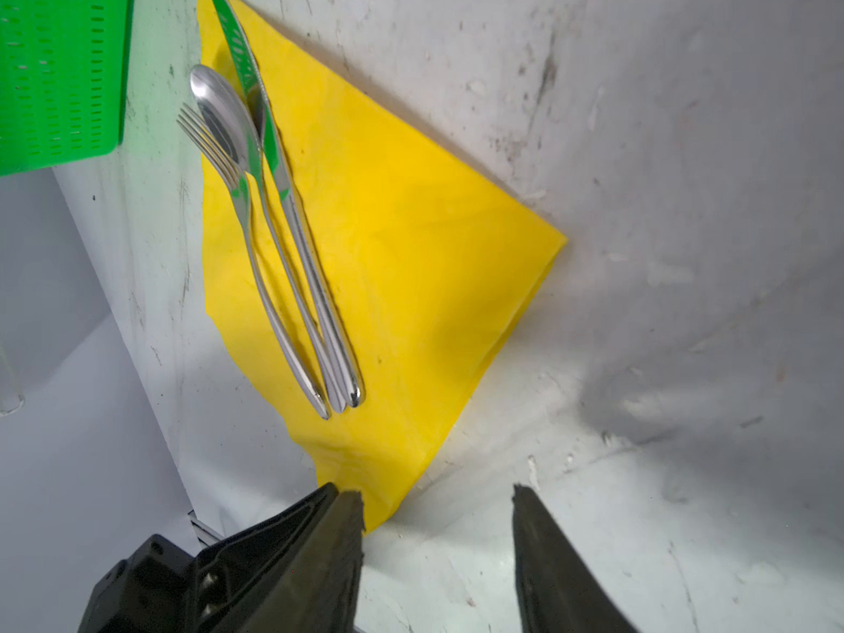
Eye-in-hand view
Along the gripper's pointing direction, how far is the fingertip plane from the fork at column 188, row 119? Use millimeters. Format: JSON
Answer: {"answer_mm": 171}
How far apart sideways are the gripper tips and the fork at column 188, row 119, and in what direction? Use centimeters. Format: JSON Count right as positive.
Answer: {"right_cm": -13.7}
